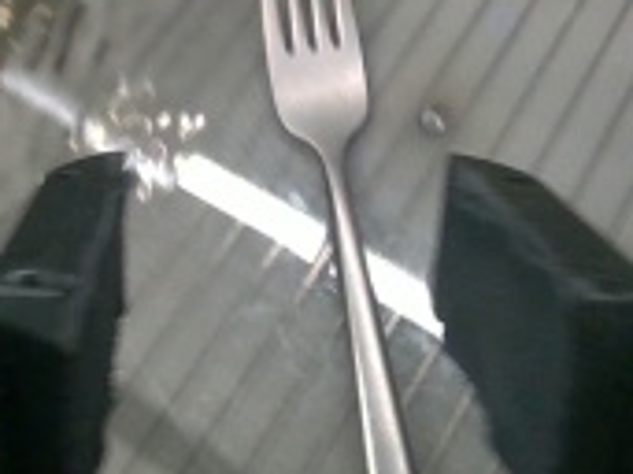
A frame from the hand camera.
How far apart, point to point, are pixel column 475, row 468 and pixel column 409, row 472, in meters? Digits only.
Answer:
0.014
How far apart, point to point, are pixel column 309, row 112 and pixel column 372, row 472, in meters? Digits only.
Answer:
0.083
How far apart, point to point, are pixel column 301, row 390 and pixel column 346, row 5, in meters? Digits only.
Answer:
0.100
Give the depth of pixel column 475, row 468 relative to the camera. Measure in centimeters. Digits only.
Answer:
17.4
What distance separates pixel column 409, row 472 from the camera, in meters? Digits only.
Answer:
0.171
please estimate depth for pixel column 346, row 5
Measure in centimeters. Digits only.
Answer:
21.1
